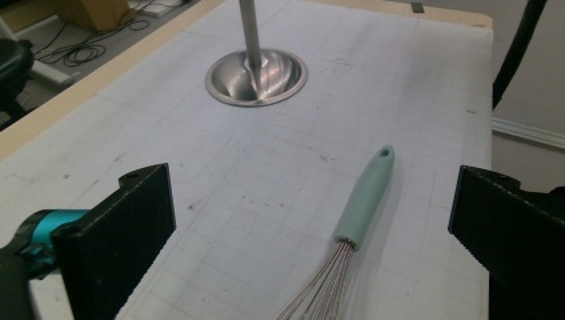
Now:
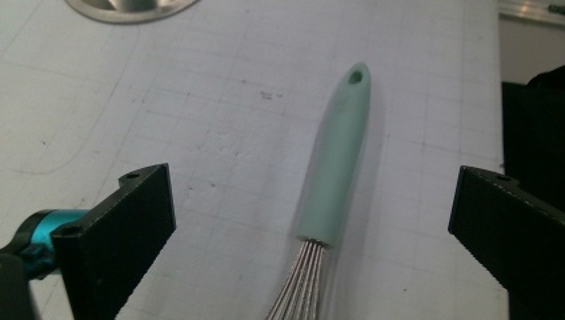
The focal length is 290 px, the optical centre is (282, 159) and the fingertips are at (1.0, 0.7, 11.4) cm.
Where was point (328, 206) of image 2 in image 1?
[358, 221]
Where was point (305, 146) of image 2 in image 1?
[346, 191]
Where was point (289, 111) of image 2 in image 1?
[338, 169]
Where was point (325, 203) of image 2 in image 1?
[356, 219]
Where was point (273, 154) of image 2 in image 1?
[324, 193]
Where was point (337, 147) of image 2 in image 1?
[367, 190]
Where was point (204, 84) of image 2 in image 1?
[284, 146]
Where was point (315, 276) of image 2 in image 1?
[343, 266]
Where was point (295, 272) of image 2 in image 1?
[330, 263]
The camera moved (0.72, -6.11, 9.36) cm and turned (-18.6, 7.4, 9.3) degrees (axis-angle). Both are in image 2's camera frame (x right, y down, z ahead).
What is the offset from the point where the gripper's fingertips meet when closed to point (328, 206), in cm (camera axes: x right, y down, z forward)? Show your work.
In image 1: (358, 221)
Lens distortion: small
Corrected for the turn = (358, 221) rotated by (18.6, -7.4, -9.3) degrees = (319, 116)
Shift in y = 116 - 206 = -90 px
Pixels from centre = 116 - 159 = -43 px
Depth = (focal length * move down - pixels from centre * move ahead) / shift = (290 * (-6.11) - (-43) * 9.36) / (-90) = (-1771.9 - (-402.48)) / (-90) = -1369.42 / (-90) = 15.2 cm
Right of the camera = (x - centre x) * depth / focal length = (328 - 282) * 15.2 / 290 = 2.4 cm
Down from the camera = (y - centre y) * depth / focal length = (206 - 159) * 15.2 / 290 = 2.5 cm
From the fingertips = (right, down, depth) - fingertips = (2.4, 2.5, 15.2) - (1.0, 0.7, 11.4) = (1.4, 1.8, 3.8) cm
Between the fingers? no
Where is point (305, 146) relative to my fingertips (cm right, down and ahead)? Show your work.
In image 1: (346, 191)
Lens distortion: small
Corrected for the turn = (346, 191) rotated by (18.6, -7.4, -9.3) degrees = (305, 88)
Shift in y = 88 - 146 = -58 px
Pixels from centre = 88 - 159 = -71 px
Depth = (focal length * move down - pixels from centre * move ahead) / shift = (290 * (-6.11) - (-71) * 9.36) / (-58) = (-1771.9 - (-664.56)) / (-58) = -1107.34 / (-58) = 19.1 cm
Right of the camera = (x - centre x) * depth / focal length = (305 - 282) * 19.1 / 290 = 1.5 cm
Down from the camera = (y - centre y) * depth / focal length = (146 - 159) * 19.1 / 290 = -0.9 cm
From the fingertips = (right, down, depth) - fingertips = (1.5, -0.9, 19.1) - (1.0, 0.7, 11.4) = (0.5, -1.6, 7.7) cm
Between the fingers? no
